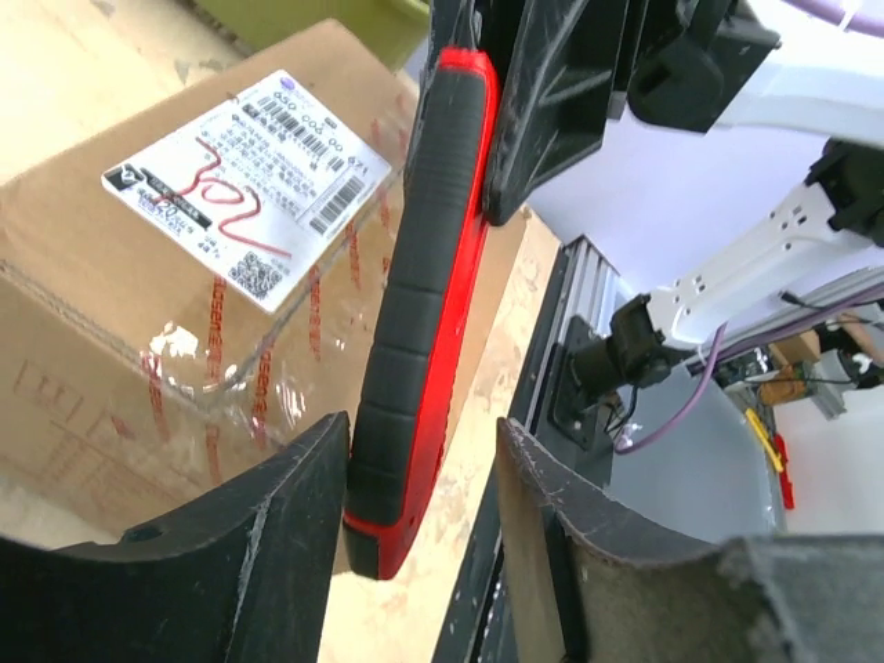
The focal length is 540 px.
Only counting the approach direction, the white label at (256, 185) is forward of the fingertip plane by 12.1 cm.
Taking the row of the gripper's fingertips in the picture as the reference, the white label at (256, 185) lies above it.
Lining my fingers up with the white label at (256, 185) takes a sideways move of 7.5 cm left.
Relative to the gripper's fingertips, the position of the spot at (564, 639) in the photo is lower.
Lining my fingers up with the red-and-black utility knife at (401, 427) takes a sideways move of 0.4 cm left.
